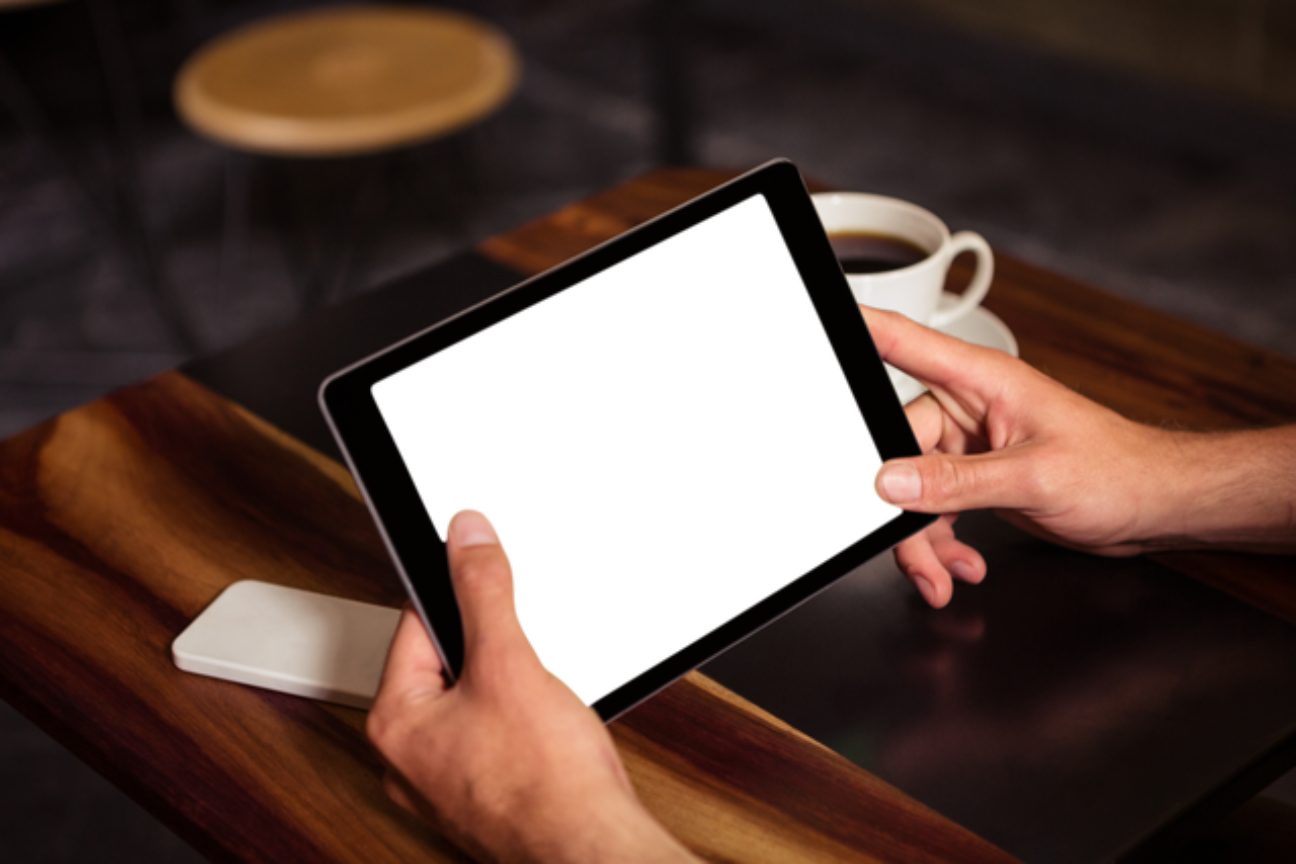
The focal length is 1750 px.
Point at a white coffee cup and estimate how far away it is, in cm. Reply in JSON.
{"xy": [914, 270], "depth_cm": 90.1}
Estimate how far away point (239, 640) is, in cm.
81.6
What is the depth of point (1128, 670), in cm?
80.0
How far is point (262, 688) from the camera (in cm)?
80.7
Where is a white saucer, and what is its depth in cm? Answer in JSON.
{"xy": [964, 330], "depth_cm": 98.7}
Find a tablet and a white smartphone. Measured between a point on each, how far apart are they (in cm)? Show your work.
Tablet: at (642, 440), depth ≈ 77.1 cm
White smartphone: at (290, 642), depth ≈ 81.7 cm
Offset across the image ≈ 19.0 cm
Depth offset = 81.7 - 77.1 = 4.6 cm
Distance = √(offset across the image² + depth offset²) = √(19.0² + 4.6²) = 19.5 cm
